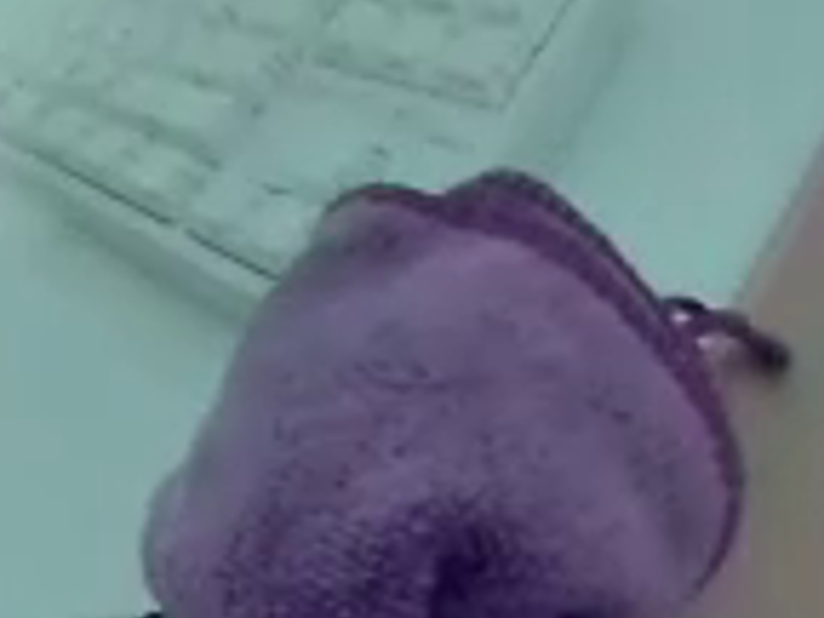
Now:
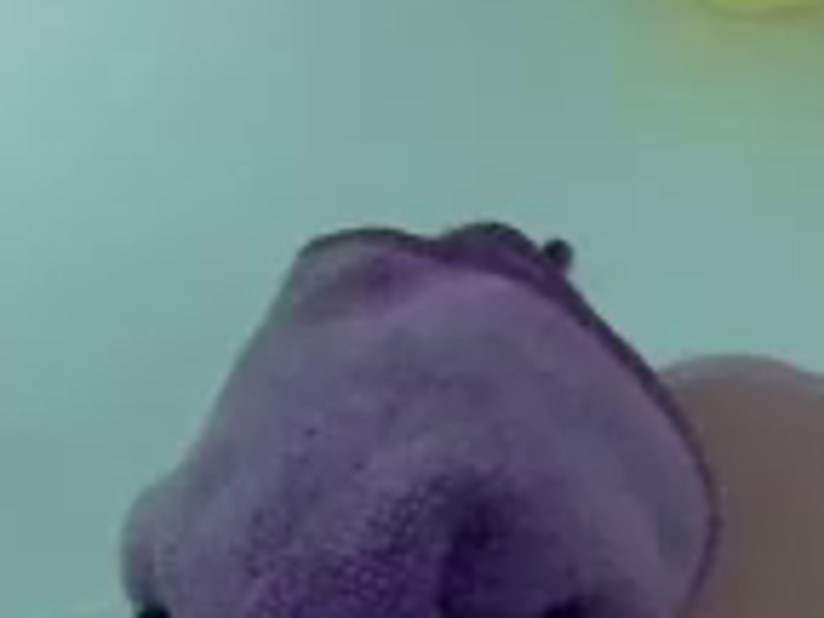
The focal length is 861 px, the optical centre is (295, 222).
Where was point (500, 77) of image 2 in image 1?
out of view
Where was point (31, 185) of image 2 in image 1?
out of view
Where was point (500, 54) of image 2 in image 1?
out of view
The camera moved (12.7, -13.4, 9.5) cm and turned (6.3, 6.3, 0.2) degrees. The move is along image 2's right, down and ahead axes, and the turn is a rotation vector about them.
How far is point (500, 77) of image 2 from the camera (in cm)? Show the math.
Match in image 1: out of view, so can't triangulate
Depth by eye ≈ 21.8 cm
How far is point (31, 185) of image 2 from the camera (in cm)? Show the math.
Match in image 1: out of view, so can't triangulate
Depth by eye ≈ 25.1 cm
